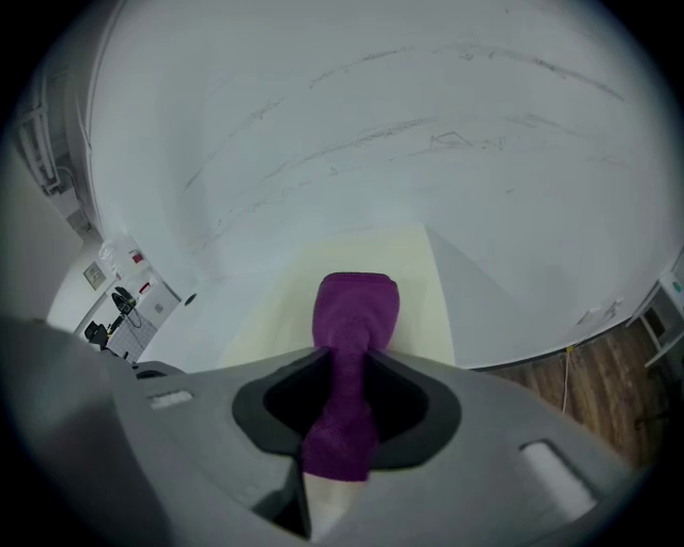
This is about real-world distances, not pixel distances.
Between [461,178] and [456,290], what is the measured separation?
0.23 meters

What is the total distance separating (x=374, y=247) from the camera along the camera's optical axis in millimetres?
246

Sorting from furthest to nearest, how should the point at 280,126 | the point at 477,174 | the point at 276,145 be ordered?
the point at 276,145 → the point at 280,126 → the point at 477,174

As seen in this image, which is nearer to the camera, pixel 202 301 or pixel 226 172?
pixel 226 172

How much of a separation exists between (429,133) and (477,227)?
17.4 centimetres

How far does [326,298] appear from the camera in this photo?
0.436ft

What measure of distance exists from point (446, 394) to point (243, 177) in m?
0.41

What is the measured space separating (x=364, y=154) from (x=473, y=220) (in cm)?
21.1

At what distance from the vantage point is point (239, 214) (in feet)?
1.08

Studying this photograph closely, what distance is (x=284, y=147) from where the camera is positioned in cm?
22.3

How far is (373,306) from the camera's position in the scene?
124mm

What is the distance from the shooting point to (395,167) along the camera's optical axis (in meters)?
0.21

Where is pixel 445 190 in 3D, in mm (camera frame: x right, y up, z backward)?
(161, 126, -211)

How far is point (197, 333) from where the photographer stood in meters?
0.34

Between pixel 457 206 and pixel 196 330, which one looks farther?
pixel 196 330

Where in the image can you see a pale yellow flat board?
(279,311)

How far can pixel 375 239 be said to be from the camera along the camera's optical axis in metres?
0.26

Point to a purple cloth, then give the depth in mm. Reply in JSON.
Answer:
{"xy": [352, 319], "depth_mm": 114}

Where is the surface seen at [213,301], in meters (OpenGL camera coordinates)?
(-0.409, -0.097, -0.428)
